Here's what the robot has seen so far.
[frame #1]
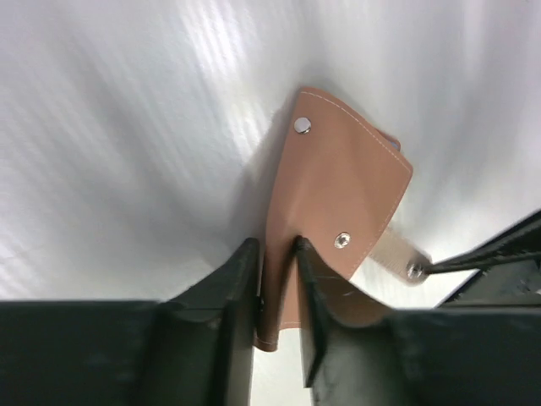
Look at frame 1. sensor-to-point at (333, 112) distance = 0.131 meters
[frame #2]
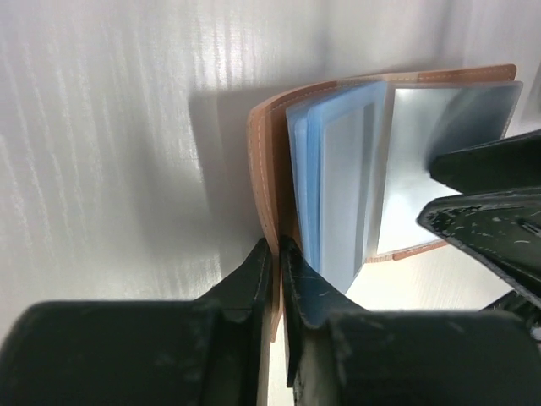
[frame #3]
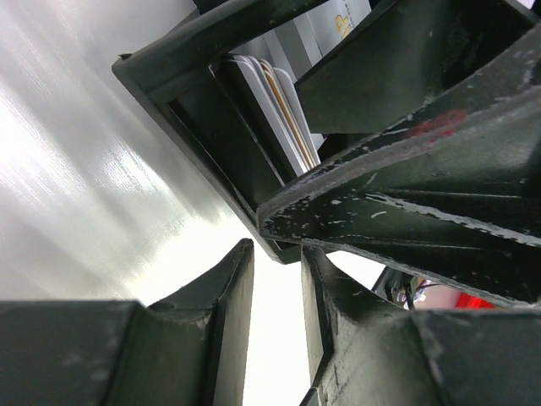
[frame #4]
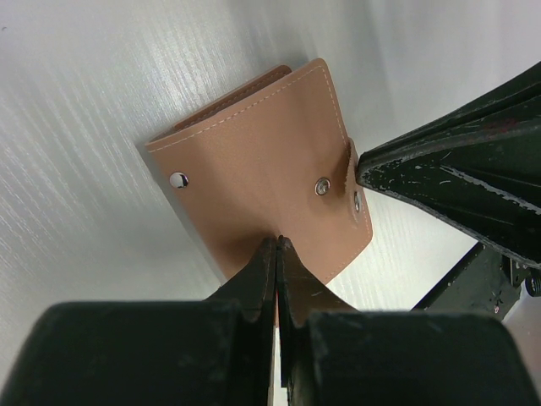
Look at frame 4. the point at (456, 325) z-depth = 0.032 meters
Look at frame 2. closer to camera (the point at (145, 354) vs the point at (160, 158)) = the point at (145, 354)
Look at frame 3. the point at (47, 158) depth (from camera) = 0.110 meters
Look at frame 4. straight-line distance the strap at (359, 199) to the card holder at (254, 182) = 0.062 meters
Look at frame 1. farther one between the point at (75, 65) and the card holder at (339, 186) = the card holder at (339, 186)
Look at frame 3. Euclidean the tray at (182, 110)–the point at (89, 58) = 0.039 meters
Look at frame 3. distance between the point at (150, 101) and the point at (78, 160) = 0.039 meters
